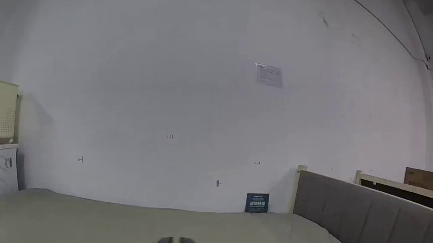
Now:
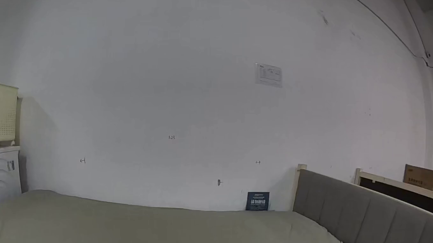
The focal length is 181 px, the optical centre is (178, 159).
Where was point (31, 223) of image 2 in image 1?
[25, 219]
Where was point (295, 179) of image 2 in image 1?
[295, 180]
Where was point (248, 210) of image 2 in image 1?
[247, 211]
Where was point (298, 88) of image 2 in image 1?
[298, 89]
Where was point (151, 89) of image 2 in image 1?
[150, 89]
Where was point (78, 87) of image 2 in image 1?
[77, 85]
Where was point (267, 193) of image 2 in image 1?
[267, 195]
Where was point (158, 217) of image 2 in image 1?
[155, 217]
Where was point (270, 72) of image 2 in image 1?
[270, 72]
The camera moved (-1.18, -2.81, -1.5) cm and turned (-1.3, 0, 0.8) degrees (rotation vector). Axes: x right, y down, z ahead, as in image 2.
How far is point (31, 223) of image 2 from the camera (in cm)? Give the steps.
Same point in image 1: (25, 219)
Lens distortion: too large to triangulate
Depth by eye ~ 68.4 cm
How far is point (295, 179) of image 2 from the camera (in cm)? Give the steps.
Same point in image 1: (295, 180)
Lens distortion: too large to triangulate
Depth by eye ~ 116.9 cm
